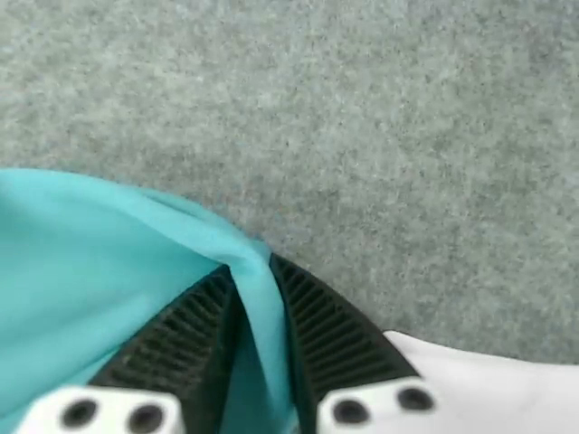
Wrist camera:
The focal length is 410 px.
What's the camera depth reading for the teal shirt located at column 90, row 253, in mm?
About 125 mm.
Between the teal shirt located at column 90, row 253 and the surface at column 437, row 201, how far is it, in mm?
About 116 mm.
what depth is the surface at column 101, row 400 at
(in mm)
About 74 mm.
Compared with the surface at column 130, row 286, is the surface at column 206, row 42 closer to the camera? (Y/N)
N.
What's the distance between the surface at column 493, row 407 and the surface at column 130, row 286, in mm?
About 119 mm.
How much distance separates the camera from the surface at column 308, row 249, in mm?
About 142 mm.
